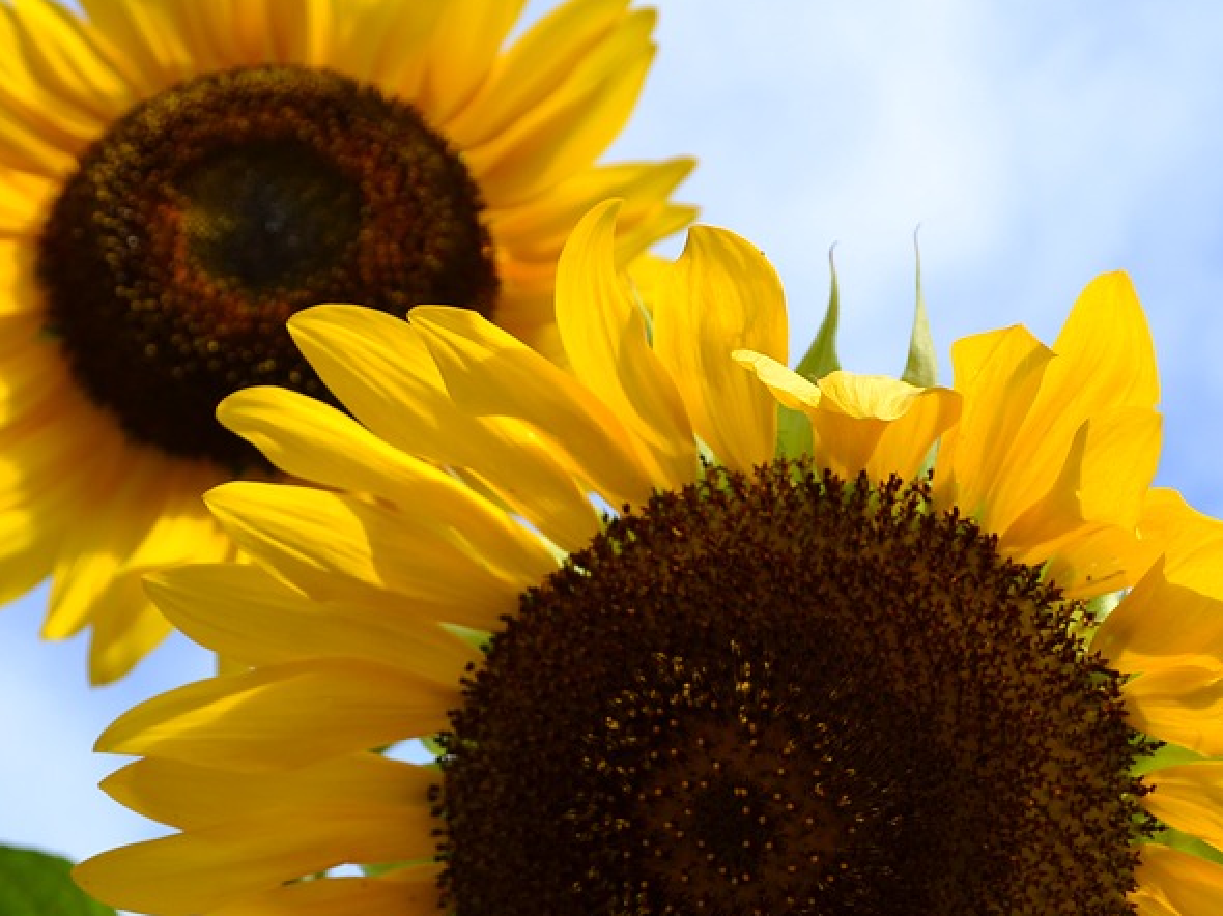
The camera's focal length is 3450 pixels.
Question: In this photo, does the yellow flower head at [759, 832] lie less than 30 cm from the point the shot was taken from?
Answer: no

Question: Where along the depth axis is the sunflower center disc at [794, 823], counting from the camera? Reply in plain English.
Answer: I'd say 46.9 cm.

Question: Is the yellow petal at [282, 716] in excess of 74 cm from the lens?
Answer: no

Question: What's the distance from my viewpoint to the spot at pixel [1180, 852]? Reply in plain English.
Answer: Depth: 46.8 cm.

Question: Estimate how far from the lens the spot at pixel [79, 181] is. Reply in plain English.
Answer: 74.2 cm from the camera.

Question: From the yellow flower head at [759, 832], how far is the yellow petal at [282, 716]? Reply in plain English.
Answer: Estimated: 7.3 cm.

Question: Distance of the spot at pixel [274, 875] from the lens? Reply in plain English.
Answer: Maybe 49.5 cm.

